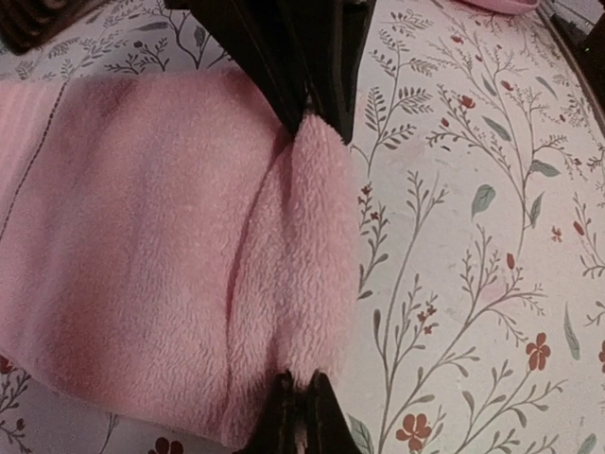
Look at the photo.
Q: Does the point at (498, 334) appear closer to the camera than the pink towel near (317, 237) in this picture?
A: no
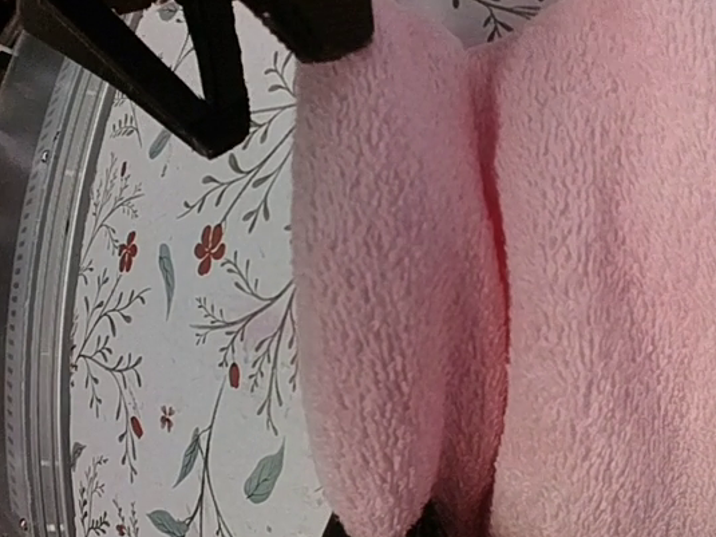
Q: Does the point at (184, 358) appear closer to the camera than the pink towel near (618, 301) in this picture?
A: no
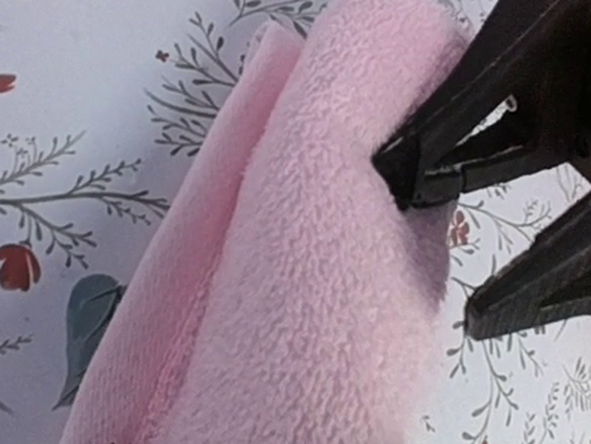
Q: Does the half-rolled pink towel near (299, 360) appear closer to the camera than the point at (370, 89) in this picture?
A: yes
